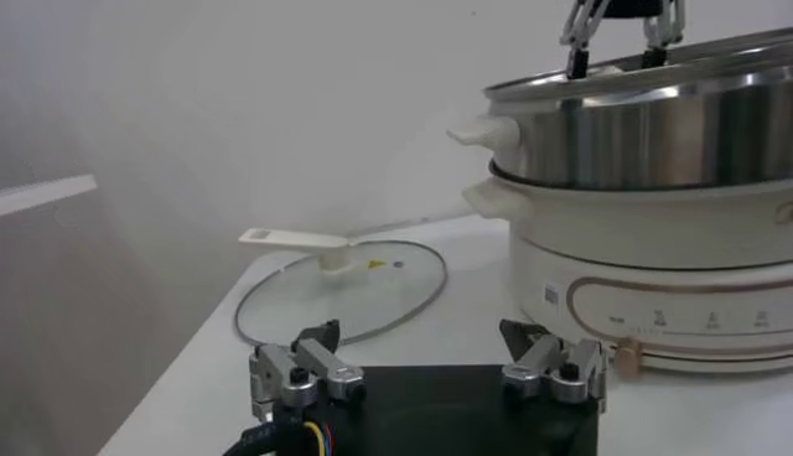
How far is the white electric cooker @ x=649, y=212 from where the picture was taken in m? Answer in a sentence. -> The white electric cooker @ x=649, y=212 lies at roughly 0.264 m from the camera.
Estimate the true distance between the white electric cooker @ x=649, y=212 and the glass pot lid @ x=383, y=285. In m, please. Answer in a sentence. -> Between the white electric cooker @ x=649, y=212 and the glass pot lid @ x=383, y=285, the distance is 0.334 m.
